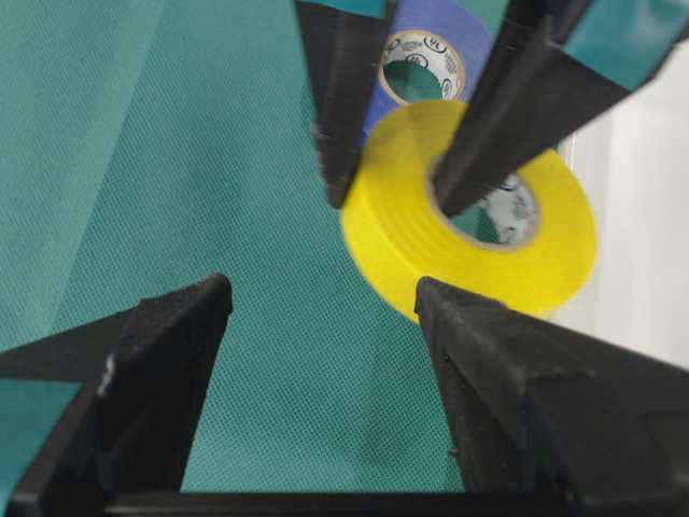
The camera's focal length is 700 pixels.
<question>Given the spot at (289,391) and the blue roll at pixel (426,63), return the one closer to the camera. Tell me briefly.</question>
<answer>It looks like the spot at (289,391) is nearer.</answer>
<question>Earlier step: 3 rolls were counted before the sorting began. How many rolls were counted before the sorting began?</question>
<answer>3 rolls</answer>
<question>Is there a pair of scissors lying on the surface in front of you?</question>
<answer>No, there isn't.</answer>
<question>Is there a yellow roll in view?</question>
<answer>Yes, there is.</answer>
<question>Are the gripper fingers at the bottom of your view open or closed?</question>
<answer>They are open.</answer>
<question>Does the camera see the spot at (566,423) at a greater distance than the spot at (233,422)? (Y/N)</question>
<answer>N</answer>
